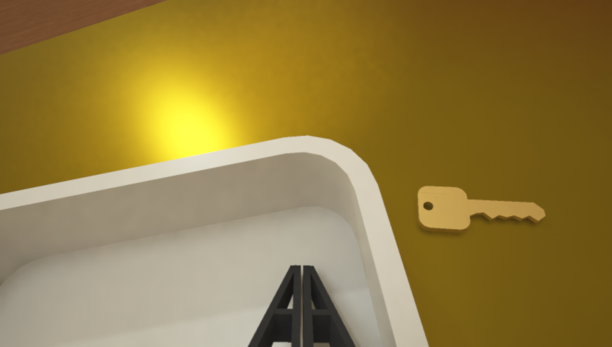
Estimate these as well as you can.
Comparing how far the key at (460, 210) and point (364, 96) are from the camera, the farther is point (364, 96).
Comparing point (203, 178) and point (383, 142), the smaller distance from the camera belongs to point (203, 178).
In camera coordinates, point (189, 102) has a depth of 20.2 cm.
Measured from the camera, point (179, 74) is 21.8 cm away.
